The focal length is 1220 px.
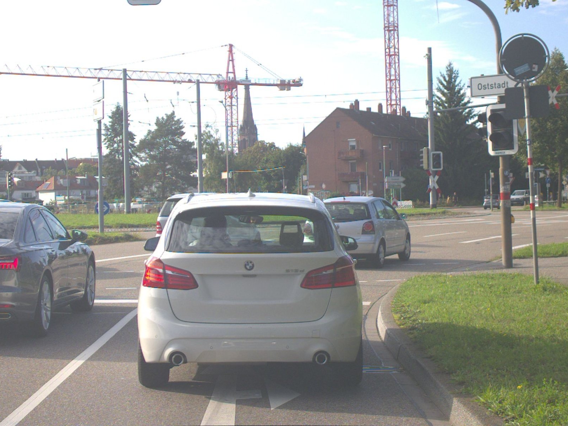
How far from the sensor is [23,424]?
326 inches

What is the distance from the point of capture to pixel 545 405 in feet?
25.3

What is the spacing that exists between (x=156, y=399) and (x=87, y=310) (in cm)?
679

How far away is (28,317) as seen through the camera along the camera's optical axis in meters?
12.0

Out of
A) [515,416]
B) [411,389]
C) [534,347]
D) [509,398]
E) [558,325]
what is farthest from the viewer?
[558,325]

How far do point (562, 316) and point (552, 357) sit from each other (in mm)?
3255

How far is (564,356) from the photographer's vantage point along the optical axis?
32.8ft

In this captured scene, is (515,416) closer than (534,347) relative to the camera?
Yes

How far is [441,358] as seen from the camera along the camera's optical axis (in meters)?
10.3

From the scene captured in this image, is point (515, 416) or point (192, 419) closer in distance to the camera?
point (515, 416)

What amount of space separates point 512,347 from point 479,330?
140 cm

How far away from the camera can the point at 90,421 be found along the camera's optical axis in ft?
27.3

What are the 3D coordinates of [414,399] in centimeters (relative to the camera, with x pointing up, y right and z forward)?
(-141, 100, 933)

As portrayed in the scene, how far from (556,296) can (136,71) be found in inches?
2243

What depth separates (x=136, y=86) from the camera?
70498 millimetres

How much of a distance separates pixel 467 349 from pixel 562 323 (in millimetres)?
2037

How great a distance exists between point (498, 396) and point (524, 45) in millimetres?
9678

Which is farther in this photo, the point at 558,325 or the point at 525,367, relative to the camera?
the point at 558,325

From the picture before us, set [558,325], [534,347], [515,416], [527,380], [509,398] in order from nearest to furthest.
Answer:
1. [515,416]
2. [509,398]
3. [527,380]
4. [534,347]
5. [558,325]

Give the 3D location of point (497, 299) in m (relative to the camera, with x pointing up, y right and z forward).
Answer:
(-1.07, 2.65, 15.16)

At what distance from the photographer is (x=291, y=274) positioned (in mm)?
8914

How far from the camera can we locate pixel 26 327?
1259cm

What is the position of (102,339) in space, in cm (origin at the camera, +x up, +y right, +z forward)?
(-134, -195, 1303)
